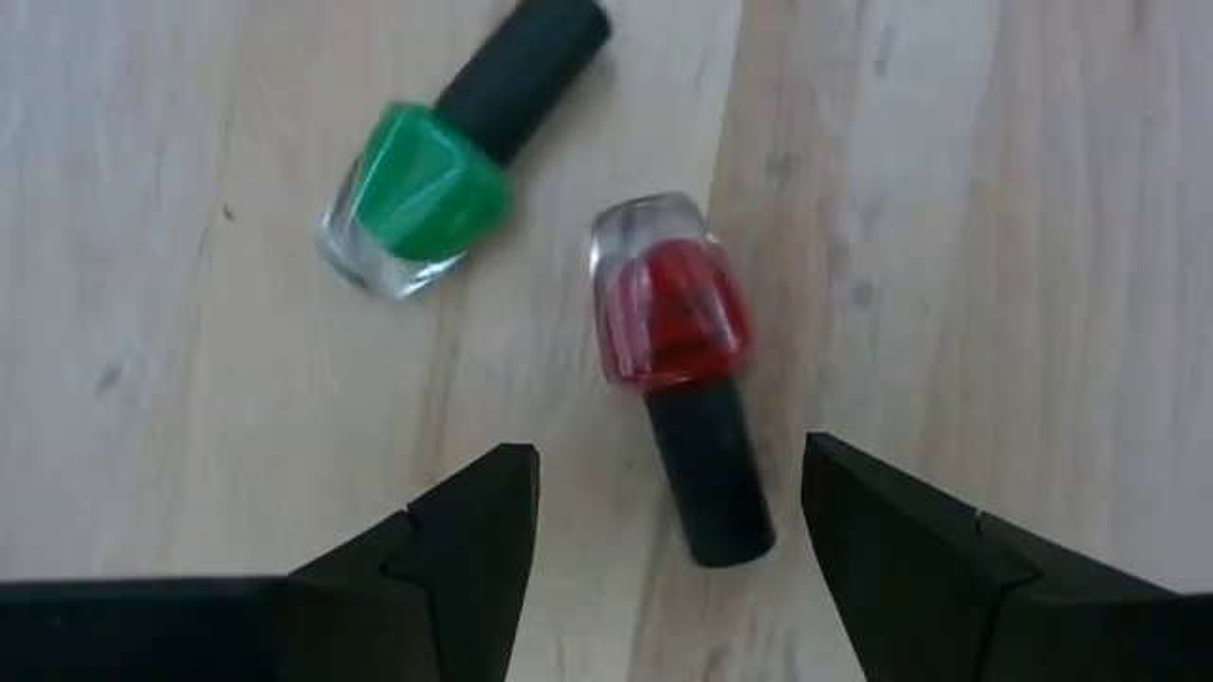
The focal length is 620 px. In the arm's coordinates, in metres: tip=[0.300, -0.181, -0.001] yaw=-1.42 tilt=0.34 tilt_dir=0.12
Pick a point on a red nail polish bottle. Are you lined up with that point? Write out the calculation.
Red nail polish bottle: pixel (681, 370)
Where the gripper would land: (668, 454)
Error right in the image ≈ 0.001 m
Error up in the image ≈ 0.016 m
Image right, in the arm's axes = (cos(yaw), sin(yaw)) = (cos(-1.42), sin(-1.42)) = (0.150, -0.989)
Image up, in the arm's axes = (-sin(yaw), cos(yaw)) = (0.989, 0.150)
Move = error right × image right + error up × image up = 0.001 × (0.150, -0.989) + 0.016 × (0.989, 0.150) = (0.016, 0.001) m
New position = tip + move = (0.300, -0.181) + (0.016, 0.001) = (0.316, -0.180) m
Distance to move = √(0.016² + 0.001²) = 0.016 m
Lined up (within 0.02 m)? 0.016 < 0.02, so yes
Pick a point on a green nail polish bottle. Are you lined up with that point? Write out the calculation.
Green nail polish bottle: pixel (440, 156)
Where the gripper would land: (668, 454)
Error right in the image ≈ -0.038 m
Error up in the image ≈ 0.050 m
Image right, in the arm's axes = (cos(yaw), sin(yaw)) = (cos(-1.42), sin(-1.42)) = (0.150, -0.989)
Image up, in the arm's axes = (-sin(yaw), cos(yaw)) = (0.989, 0.150)
Move = error right × image right + error up × image up = -0.038 × (0.150, -0.989) + 0.050 × (0.989, 0.150) = (0.044, 0.045) m
New position = tip + move = (0.300, -0.181) + (0.044, 0.045) = (0.344, -0.136) m
Distance to move = √(0.044² + 0.045²) = 0.063 m
Lined up (within 0.02 m)? 0.063 ≥ 0.02, so no
